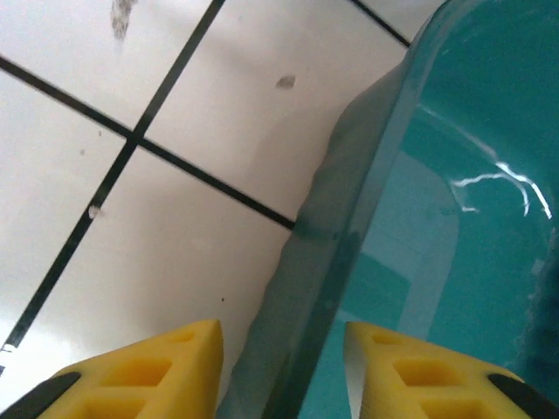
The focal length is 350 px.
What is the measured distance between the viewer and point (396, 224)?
0.14m

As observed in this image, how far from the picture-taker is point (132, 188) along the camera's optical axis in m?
0.12

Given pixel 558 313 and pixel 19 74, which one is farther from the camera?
pixel 558 313

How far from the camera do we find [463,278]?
0.16 m

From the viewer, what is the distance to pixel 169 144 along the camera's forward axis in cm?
12.5

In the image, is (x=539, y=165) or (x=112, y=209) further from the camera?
(x=539, y=165)

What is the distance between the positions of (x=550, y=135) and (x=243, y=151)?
0.13 m

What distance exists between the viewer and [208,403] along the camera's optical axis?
0.08 metres

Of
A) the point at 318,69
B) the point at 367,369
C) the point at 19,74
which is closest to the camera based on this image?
the point at 367,369

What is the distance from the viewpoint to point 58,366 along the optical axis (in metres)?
0.11

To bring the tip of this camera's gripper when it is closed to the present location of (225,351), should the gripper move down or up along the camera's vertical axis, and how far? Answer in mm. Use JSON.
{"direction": "down", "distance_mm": 19}

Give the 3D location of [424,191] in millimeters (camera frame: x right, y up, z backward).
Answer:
(63, 9, -149)

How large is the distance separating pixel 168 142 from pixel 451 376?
10.9cm

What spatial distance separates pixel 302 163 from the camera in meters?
0.14

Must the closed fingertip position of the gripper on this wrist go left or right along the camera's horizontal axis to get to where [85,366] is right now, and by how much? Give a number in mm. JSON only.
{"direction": "left", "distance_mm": 39}

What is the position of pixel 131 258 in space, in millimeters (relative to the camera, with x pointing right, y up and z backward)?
(-51, -17, -120)

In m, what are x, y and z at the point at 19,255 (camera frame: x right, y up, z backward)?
(-0.083, -0.014, -0.110)

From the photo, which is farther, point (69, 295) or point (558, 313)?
point (558, 313)

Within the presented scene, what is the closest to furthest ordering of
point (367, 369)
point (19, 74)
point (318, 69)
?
1. point (367, 369)
2. point (19, 74)
3. point (318, 69)

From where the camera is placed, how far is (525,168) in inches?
6.35

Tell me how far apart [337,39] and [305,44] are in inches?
0.61

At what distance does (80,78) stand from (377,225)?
0.401 ft

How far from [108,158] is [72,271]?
4.0cm

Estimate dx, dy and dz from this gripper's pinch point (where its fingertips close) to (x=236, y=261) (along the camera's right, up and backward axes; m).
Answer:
(-0.017, 0.015, -0.039)

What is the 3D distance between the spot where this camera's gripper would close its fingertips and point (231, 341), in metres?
0.05

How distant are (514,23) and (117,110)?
0.439 ft

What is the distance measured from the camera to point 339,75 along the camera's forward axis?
14.7 cm
